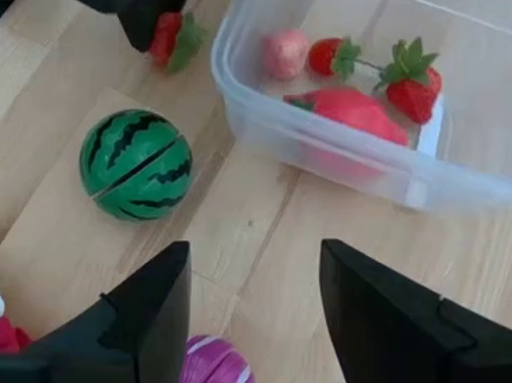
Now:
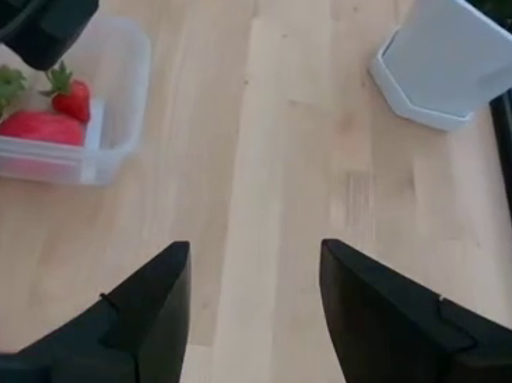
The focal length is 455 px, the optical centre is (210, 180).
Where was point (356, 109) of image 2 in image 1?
out of view
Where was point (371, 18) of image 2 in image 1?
out of view
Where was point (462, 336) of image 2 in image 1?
on the gripper
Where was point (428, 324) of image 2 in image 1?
on the gripper
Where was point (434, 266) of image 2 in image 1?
out of view
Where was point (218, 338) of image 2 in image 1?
out of view
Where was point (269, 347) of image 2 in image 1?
out of view
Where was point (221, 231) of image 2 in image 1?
out of view
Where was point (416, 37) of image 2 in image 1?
out of view
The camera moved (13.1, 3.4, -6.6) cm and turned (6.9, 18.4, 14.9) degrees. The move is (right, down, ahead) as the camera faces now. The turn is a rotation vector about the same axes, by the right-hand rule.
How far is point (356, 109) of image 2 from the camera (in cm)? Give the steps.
In image 1: out of view, so can't triangulate
Depth ≈ 47.7 cm
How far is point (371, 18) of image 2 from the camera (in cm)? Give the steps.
In image 1: out of view, so can't triangulate
Depth ≈ 54.5 cm
